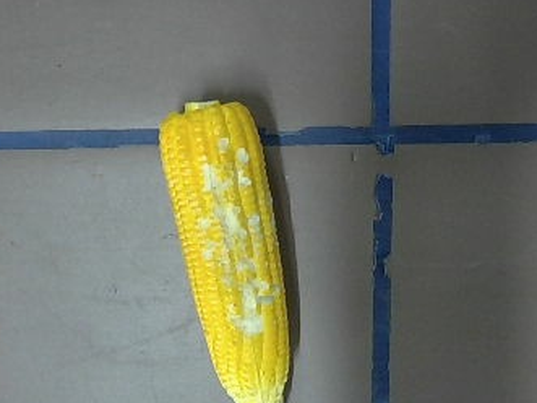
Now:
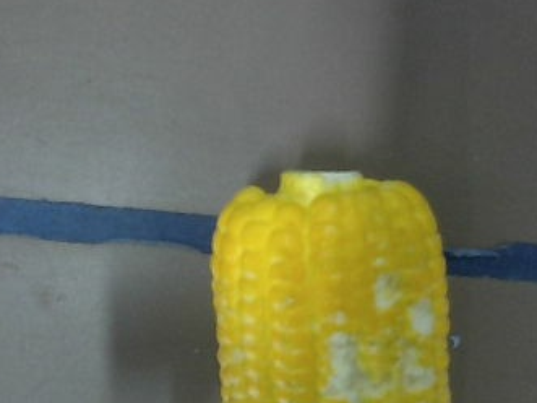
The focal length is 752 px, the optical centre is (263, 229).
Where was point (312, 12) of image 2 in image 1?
[198, 28]
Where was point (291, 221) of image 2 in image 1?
[183, 122]
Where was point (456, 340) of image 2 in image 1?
[286, 176]
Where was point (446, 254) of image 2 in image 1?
[276, 135]
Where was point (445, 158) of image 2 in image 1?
[269, 90]
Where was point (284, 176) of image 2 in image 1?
[186, 105]
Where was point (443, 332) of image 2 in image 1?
[256, 163]
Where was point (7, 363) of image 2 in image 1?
[80, 207]
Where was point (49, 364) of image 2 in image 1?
[99, 206]
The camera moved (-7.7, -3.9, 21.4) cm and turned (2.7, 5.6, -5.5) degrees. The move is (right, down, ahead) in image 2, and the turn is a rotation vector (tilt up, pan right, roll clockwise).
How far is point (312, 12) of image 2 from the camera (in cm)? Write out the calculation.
Match in image 1: (198, 28)
Lens distortion: small
With the camera's turn undone = (198, 28) rotated by (-2.7, -5.6, 5.5) degrees = (142, 55)
Disparity in x = 142 - 312 = -170 px
Pixels from centre = 142 - 263 = -121 px
Depth = (focal length * move right - pixels from centre * move ahead) / disparity = (752 * (-7.7) - (-121) * 21.4) / (-170) = (-5790.4 - (-2589.4)) / (-170) = -3201 / (-170) = 18.8 cm
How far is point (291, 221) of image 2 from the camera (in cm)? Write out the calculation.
Match in image 1: (183, 122)
Lens distortion: small
With the camera's turn undone = (183, 122) rotated by (-2.7, -5.6, 5.5) degrees = (118, 146)
Disparity in x = 118 - 291 = -173 px
Pixels from centre = 118 - 263 = -145 px
Depth = (focal length * move right - pixels from centre * move ahead) / disparity = (752 * (-7.7) - (-145) * 21.4) / (-173) = (-5790.4 - (-3103)) / (-173) = -2687.4 / (-173) = 15.5 cm
